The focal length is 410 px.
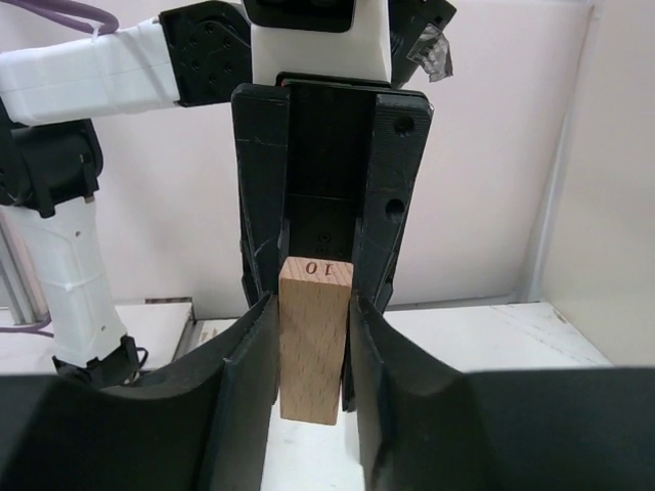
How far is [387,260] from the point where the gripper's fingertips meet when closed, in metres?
0.037

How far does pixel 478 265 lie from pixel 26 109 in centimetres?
82.9

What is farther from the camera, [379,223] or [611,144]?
[611,144]

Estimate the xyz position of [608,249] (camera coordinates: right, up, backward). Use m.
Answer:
(0.450, -0.001, -0.646)

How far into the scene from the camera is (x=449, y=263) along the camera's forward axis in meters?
0.886

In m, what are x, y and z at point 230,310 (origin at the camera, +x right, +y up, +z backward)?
(-0.214, -0.135, -0.877)

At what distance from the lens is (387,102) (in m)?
0.152

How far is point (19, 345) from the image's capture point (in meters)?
0.701

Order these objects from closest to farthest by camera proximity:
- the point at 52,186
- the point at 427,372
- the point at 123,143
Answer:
the point at 427,372, the point at 52,186, the point at 123,143

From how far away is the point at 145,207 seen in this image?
2.449ft

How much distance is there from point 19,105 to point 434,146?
2.056ft

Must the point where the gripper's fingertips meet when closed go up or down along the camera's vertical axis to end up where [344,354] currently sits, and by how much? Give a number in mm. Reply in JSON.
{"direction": "down", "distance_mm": 21}

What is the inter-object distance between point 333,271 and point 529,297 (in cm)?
89.0

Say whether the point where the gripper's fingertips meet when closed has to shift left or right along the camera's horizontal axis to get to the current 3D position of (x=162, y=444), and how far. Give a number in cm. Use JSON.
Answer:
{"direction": "left", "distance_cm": 1.7}

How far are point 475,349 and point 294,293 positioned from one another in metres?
0.637

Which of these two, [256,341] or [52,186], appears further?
[52,186]

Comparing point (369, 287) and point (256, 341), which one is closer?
point (256, 341)

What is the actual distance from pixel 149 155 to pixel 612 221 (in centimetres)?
77.5

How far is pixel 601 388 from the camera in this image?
0.033 m

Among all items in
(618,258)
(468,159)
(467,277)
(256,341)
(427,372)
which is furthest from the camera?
(467,277)

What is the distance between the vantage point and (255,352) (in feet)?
0.319

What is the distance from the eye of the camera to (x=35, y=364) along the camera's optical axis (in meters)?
0.658

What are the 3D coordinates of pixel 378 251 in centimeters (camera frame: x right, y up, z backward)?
(2.0, -0.1, -16.5)

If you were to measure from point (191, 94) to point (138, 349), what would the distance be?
548 mm

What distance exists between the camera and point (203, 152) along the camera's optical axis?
71.1cm

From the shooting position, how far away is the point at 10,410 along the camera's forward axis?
32 mm

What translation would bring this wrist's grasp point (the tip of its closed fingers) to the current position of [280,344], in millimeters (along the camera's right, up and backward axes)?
(-13, -16, -1)
